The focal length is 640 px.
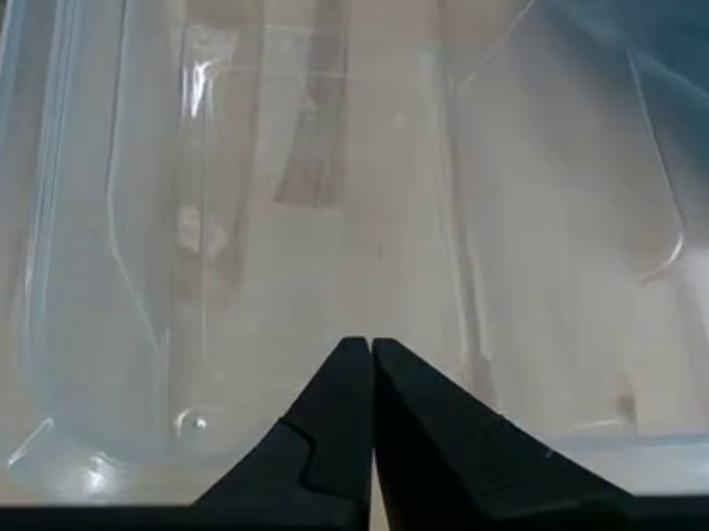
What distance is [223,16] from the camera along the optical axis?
333 millimetres

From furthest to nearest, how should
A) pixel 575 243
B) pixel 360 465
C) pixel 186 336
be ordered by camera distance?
pixel 575 243, pixel 186 336, pixel 360 465

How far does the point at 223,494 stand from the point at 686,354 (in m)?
0.30

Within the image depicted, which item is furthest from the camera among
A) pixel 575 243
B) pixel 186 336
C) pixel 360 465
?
pixel 575 243

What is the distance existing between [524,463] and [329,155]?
25.8cm

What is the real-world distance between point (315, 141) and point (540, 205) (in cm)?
11.7

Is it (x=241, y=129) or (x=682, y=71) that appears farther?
(x=682, y=71)

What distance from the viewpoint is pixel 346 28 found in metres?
0.35

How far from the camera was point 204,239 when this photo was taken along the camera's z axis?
0.28 m

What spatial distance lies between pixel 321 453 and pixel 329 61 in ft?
0.98

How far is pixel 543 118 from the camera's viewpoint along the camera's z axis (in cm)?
35.0

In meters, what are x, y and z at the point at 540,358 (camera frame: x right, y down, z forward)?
(0.083, 0.042, 0.289)

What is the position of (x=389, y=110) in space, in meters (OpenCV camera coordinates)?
(0.018, -0.080, 0.330)

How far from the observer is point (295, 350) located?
26.5 centimetres

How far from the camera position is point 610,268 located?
318mm

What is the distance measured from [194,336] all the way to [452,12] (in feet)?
0.79

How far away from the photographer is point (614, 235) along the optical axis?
1.074 feet

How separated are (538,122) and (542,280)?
0.310ft

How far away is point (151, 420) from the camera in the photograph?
24.3 centimetres

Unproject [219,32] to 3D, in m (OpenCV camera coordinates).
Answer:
(-0.071, -0.122, 0.328)

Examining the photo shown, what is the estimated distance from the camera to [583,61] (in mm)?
375

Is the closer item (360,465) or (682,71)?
(360,465)
